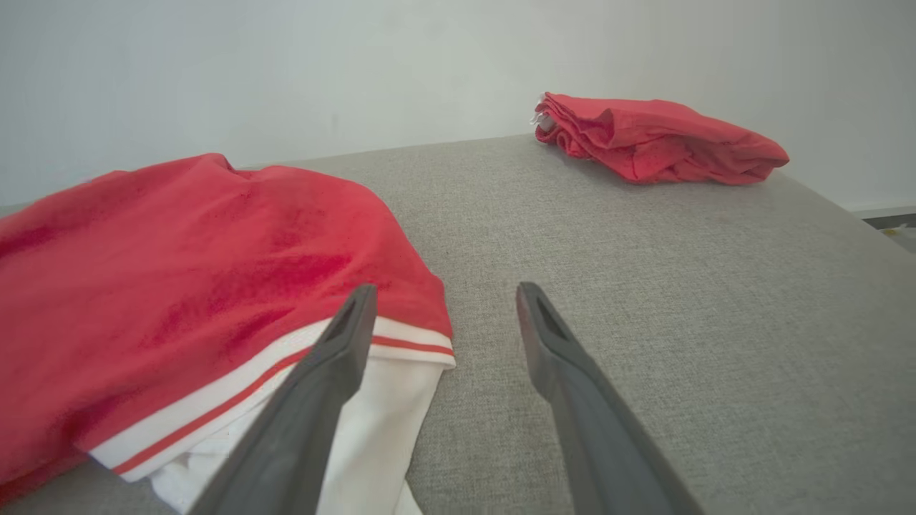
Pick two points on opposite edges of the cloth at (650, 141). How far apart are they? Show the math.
True span ≈ 20.2 cm
Edges: (535, 133), (784, 151)
Span in the image = √((784 − 535)² + (151 − 133)²) = 250 px
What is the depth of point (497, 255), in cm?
21.7
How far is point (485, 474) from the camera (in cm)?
13.0
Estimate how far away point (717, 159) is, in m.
0.256
